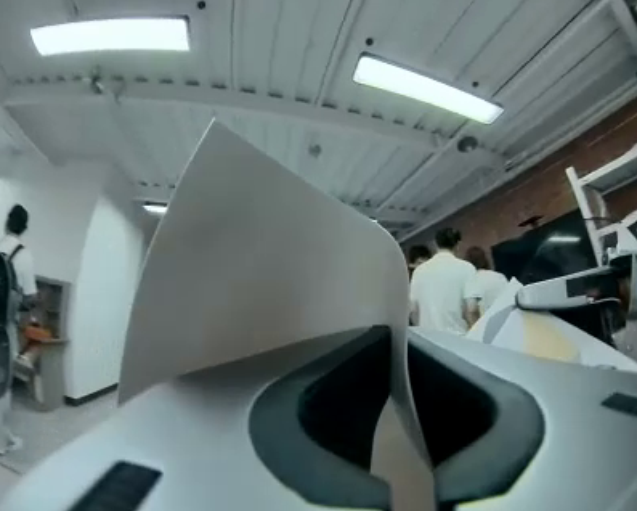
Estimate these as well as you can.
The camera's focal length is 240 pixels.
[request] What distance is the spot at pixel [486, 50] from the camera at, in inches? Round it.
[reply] It's roughly 45 inches from the lens.
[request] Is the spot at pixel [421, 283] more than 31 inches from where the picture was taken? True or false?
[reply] true
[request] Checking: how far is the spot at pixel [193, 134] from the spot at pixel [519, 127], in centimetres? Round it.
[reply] Roughly 370 centimetres.
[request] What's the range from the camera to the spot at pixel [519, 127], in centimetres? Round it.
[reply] It's about 186 centimetres away.
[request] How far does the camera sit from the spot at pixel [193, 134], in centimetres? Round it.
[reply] 244 centimetres, roughly.
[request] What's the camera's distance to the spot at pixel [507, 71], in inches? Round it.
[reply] The depth is 49 inches.
